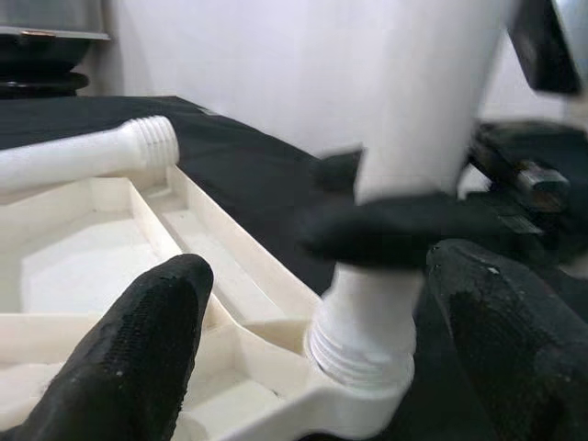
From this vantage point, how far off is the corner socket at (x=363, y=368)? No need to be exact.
17 cm.
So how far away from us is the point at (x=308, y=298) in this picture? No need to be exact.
22 cm.
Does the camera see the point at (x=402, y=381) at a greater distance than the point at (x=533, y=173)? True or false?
True.
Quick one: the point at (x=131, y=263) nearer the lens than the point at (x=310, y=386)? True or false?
False.
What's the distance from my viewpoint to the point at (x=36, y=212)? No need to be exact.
29 cm.
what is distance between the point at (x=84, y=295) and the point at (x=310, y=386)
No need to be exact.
16 cm.
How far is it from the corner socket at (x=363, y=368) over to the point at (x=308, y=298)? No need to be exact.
6 cm.
